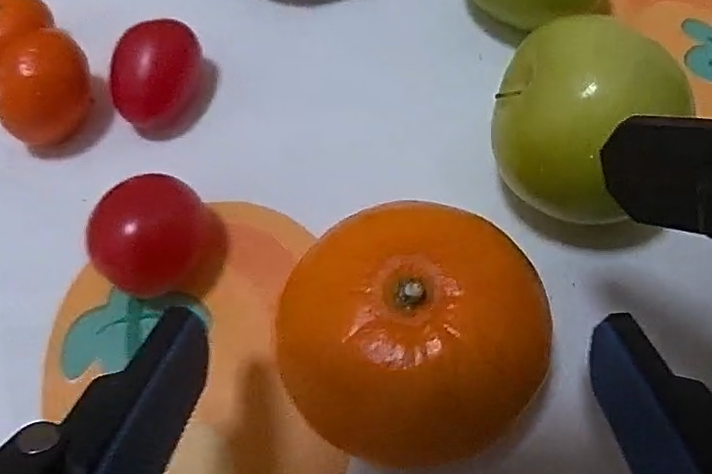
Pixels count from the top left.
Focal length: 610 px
> Is the big orange small enough across to fit a 100 millimetres opening? Write 1 for yes and 0 for no.
1
> What's the distance from my viewpoint to the big orange in millimeters? A rough figure will do. Leave out the unit.
105
